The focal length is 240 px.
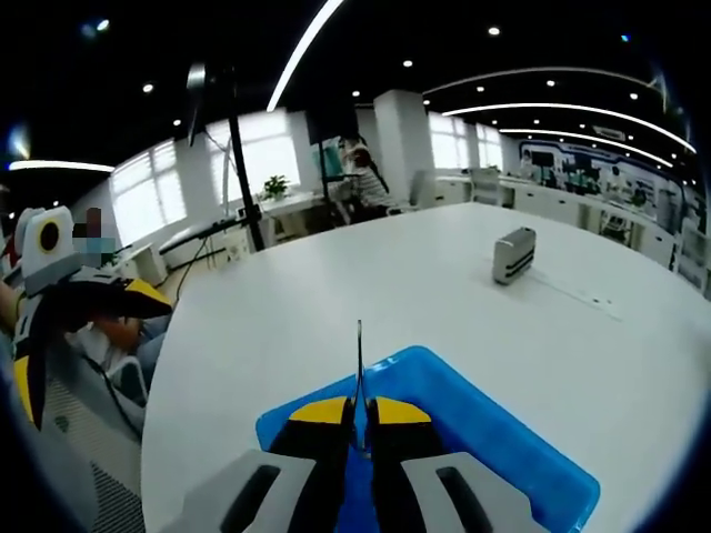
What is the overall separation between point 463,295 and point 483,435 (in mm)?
217

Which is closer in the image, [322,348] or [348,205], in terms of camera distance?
[322,348]

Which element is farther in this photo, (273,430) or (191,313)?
(191,313)

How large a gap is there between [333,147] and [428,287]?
1.662 m

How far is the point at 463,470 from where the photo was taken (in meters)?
0.044

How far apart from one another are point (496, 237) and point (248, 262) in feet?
2.066

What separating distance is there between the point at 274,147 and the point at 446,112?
383.3 cm

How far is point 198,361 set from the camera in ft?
0.765

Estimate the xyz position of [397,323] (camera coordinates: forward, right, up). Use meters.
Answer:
(0.266, 0.045, -0.044)

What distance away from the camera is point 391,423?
0.074 metres

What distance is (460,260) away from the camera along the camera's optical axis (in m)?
0.401

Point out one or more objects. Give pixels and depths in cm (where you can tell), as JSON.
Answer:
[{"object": "tweezers", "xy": [358, 368]}, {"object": "container", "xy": [489, 445], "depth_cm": 9.8}]

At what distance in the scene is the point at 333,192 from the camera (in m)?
1.997

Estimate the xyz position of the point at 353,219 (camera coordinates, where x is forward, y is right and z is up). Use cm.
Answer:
(224.8, -4.2, 65.4)

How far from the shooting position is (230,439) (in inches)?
5.65

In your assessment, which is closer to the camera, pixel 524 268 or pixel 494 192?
pixel 524 268

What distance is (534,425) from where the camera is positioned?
11.7 centimetres

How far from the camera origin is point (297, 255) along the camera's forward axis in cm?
53.5
